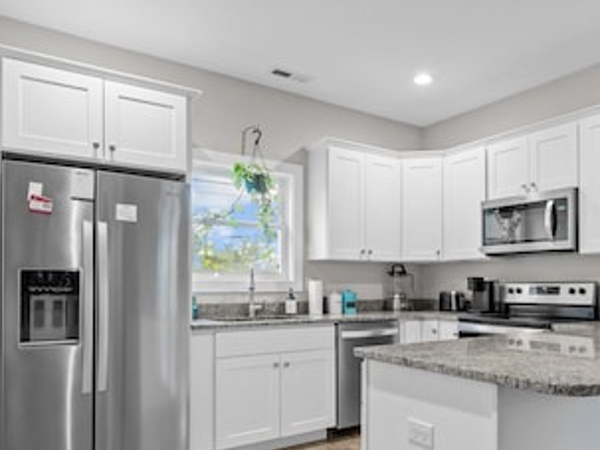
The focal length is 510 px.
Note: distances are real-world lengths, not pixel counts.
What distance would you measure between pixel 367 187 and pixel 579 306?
1.93 meters

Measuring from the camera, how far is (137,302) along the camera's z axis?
2.92m

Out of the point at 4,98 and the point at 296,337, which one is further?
the point at 296,337

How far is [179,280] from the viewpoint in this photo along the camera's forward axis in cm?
308

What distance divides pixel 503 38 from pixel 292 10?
1.40 m

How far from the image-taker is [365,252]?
4.32 m

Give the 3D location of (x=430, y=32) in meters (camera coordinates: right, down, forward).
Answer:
(0.87, -1.23, 3.34)

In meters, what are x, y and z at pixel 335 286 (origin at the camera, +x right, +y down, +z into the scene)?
(0.34, 0.57, 4.48)

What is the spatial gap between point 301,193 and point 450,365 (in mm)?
3077

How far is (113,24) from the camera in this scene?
343 cm

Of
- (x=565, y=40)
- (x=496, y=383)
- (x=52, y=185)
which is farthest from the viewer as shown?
(x=565, y=40)

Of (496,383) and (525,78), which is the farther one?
(525,78)

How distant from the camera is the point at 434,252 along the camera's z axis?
175 inches

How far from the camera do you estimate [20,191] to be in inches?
107

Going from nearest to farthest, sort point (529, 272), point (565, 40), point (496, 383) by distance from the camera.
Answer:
point (496, 383), point (565, 40), point (529, 272)

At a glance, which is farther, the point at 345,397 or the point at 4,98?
the point at 345,397

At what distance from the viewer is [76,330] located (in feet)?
9.08

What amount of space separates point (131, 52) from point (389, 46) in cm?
178

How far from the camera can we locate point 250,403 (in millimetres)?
3313

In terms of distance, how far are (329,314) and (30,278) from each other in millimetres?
2260

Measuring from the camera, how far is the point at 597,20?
120 inches

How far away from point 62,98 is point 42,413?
165cm

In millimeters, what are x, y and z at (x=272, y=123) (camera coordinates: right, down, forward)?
(-195, -807, 4316)
